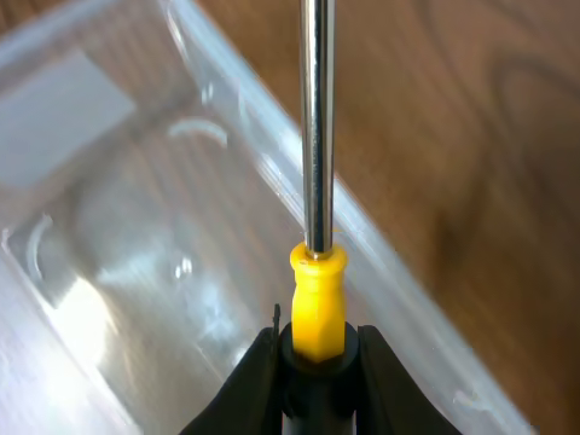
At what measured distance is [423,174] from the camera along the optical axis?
0.834 ft

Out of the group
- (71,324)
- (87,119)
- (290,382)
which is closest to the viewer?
(290,382)

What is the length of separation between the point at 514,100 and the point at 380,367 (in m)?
0.255

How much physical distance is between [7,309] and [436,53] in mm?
322

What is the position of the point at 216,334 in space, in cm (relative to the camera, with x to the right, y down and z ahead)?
(-4.5, 7.2, 24.7)

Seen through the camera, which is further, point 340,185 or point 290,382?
point 340,185

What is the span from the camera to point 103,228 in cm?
25.4

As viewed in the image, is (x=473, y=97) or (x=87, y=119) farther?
(x=473, y=97)

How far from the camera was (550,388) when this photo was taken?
0.240m

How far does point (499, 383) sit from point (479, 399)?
1.7cm

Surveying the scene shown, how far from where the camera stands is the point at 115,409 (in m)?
0.243

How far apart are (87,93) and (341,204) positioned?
0.158 meters

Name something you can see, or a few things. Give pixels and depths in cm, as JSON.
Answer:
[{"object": "screwdriver", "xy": [318, 301], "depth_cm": 7.6}]

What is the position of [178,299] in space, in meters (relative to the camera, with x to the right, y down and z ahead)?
(-0.069, 0.051, 0.249)

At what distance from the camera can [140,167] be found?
257 millimetres

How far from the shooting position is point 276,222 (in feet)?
0.828

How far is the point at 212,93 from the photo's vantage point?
261 millimetres

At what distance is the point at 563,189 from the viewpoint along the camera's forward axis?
25.2 cm
